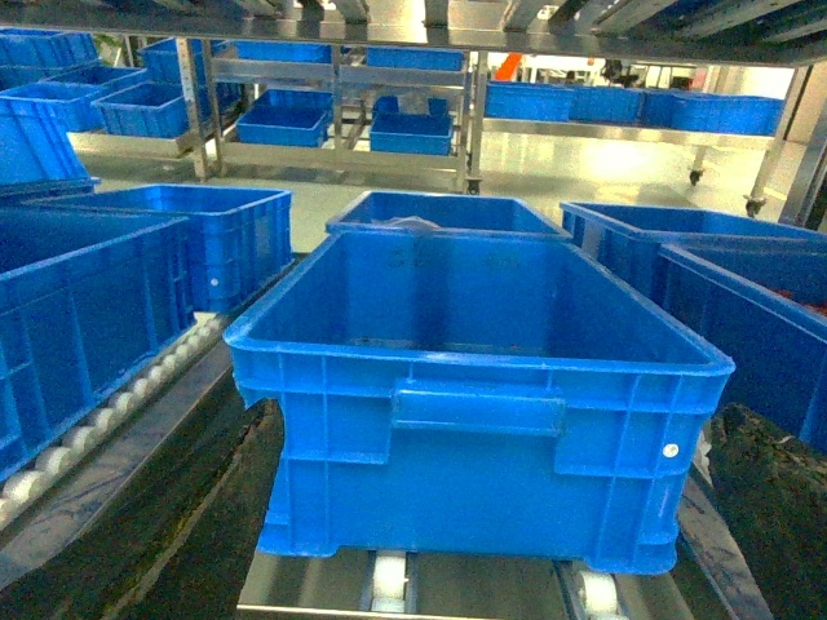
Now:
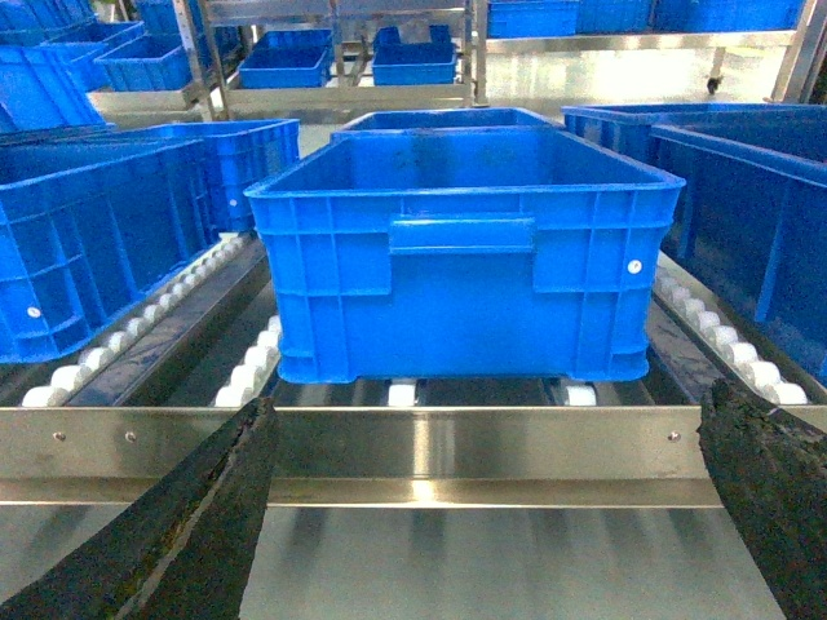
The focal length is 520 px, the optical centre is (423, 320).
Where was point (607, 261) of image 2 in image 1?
[641, 442]
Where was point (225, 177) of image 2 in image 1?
[209, 255]
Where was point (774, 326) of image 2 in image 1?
hidden
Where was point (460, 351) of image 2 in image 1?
[462, 528]
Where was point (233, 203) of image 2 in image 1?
[214, 282]
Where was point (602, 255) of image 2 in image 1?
[636, 436]
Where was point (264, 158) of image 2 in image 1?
[253, 233]
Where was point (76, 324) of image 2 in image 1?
[9, 447]
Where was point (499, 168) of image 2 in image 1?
[501, 274]
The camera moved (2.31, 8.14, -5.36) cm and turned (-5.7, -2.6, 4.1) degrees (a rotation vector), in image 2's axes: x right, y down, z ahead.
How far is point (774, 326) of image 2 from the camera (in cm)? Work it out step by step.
Same point in image 1: hidden, so can't triangulate
Estimated depth ≈ 49.2 cm
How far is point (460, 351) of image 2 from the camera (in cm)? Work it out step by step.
Same point in image 1: (462, 528)
Lens distortion: small
Corrected for the turn = (462, 528) rotated by (5.7, 2.6, -4.1) degrees = (497, 467)
Disparity in y = 467 - 351 = 116 px
Pixels from centre = 467 - 320 = 147 px
Depth = (focal length * move down - pixels from centre * move ahead) / disparity = (520 * 8.14 - 147 * (-5.36)) / 116 = (4232.8 - (-787.92)) / 116 = 5020.72 / 116 = 43.3 cm
